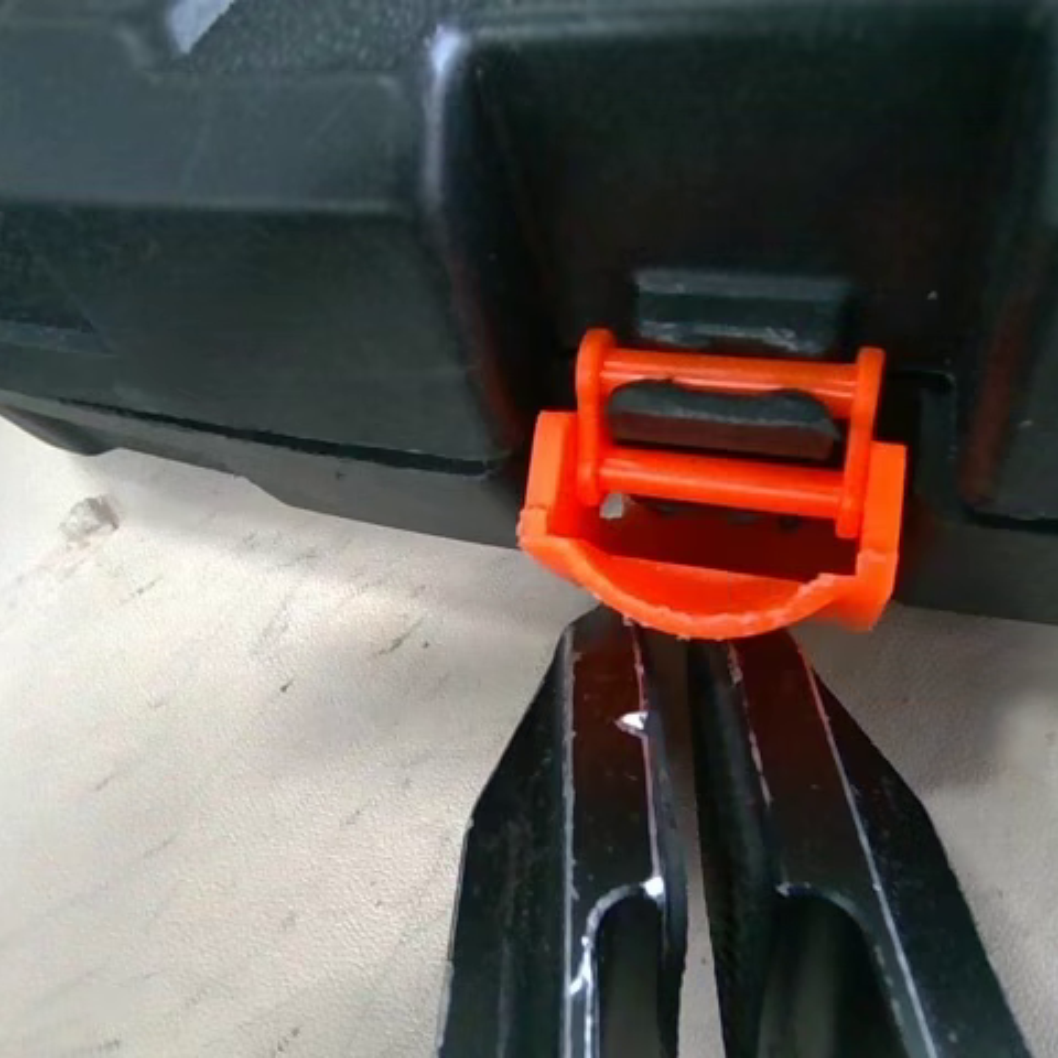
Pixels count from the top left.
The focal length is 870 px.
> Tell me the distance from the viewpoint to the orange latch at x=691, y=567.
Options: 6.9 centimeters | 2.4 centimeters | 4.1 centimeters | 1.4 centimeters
6.9 centimeters
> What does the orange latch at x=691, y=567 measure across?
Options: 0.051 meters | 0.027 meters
0.027 meters
